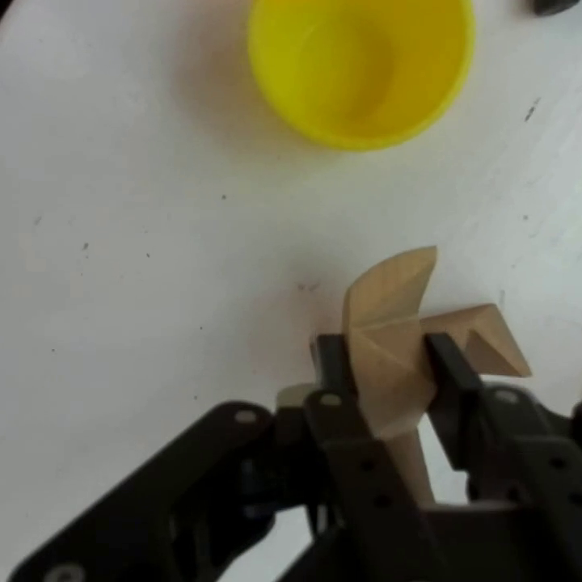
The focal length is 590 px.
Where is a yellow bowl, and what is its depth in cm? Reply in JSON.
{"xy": [361, 61], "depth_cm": 18.0}
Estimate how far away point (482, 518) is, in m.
0.09
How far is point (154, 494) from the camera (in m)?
0.10
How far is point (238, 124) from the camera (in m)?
0.18
